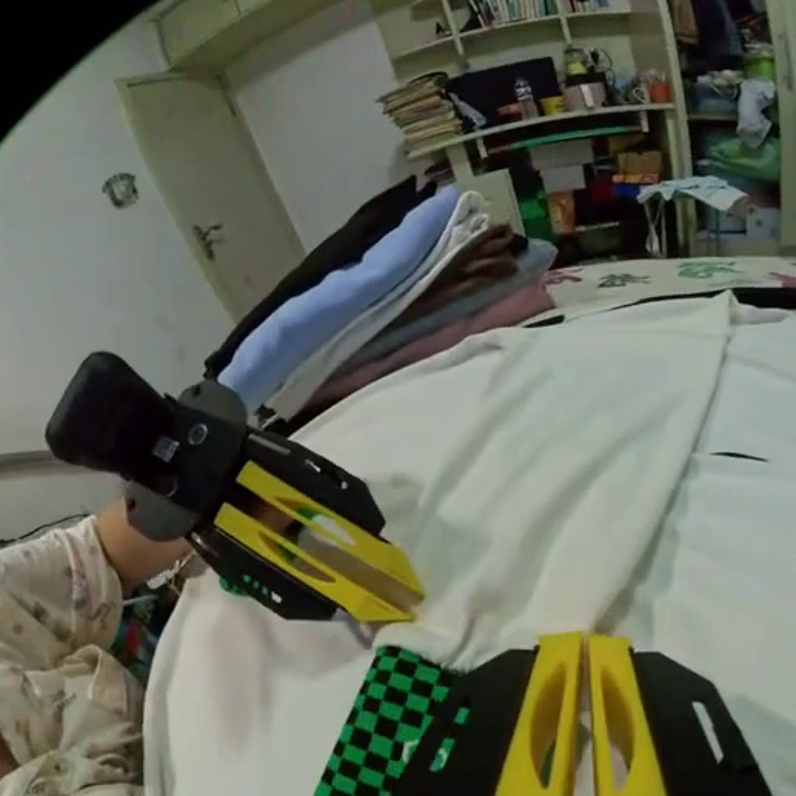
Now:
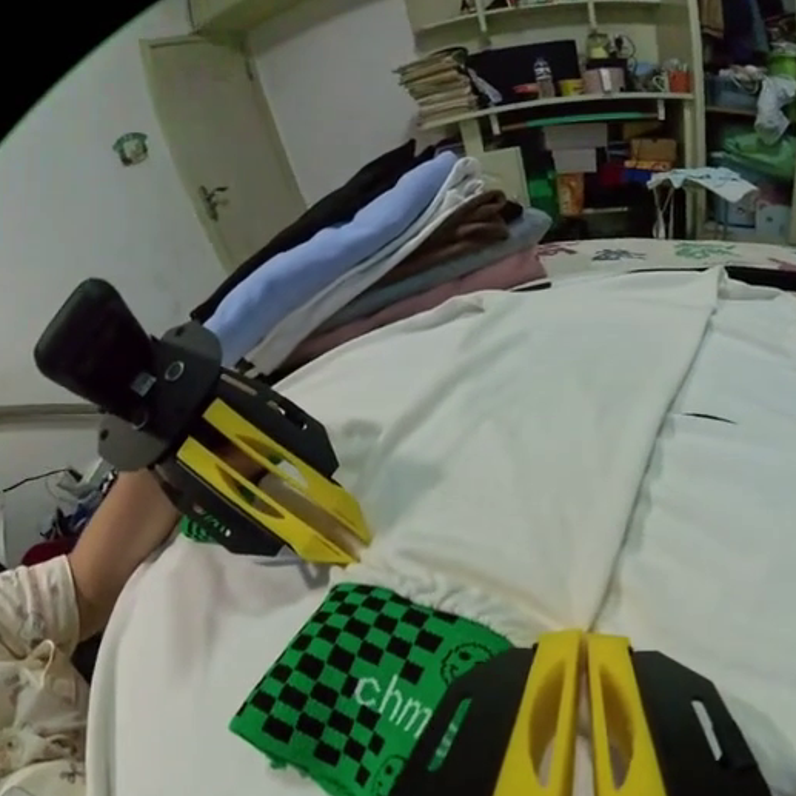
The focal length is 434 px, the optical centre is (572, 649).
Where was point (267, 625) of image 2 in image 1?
[330, 683]
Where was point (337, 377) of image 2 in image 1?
[362, 422]
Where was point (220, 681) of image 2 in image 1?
[286, 738]
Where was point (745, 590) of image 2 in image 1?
[789, 630]
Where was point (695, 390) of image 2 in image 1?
[718, 426]
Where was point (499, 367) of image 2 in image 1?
[529, 411]
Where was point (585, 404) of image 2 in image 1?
[619, 448]
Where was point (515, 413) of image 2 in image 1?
[553, 461]
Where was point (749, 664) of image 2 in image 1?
out of view
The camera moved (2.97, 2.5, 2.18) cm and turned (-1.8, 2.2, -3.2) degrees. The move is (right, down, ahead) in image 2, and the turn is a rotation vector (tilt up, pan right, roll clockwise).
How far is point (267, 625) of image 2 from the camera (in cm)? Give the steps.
In image 1: (330, 683)
Lens distortion: too large to triangulate
Estimated depth: about 29.5 cm
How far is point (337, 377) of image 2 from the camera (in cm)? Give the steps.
In image 1: (362, 422)
Lens distortion: too large to triangulate
Estimated depth: about 48.6 cm
